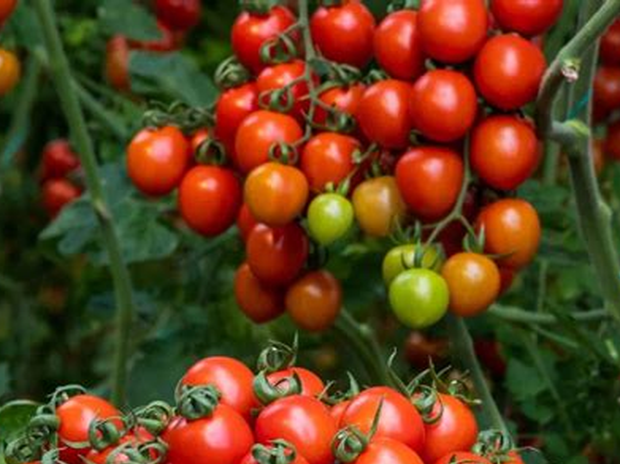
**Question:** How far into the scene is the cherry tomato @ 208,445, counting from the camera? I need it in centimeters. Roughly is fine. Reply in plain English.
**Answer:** 97 centimeters, roughly.

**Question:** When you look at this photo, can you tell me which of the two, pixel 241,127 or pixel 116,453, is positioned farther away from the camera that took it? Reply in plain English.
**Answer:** I'd go with pixel 241,127.

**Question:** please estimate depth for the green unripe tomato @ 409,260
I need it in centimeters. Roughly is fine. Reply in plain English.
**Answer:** That's 114 centimeters.

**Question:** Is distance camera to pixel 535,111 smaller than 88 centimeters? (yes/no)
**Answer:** no

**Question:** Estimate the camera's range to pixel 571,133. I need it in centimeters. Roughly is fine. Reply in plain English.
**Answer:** Somewhere near 116 centimeters.

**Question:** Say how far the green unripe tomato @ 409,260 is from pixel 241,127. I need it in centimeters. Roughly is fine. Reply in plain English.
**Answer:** That's roughly 11 centimeters.

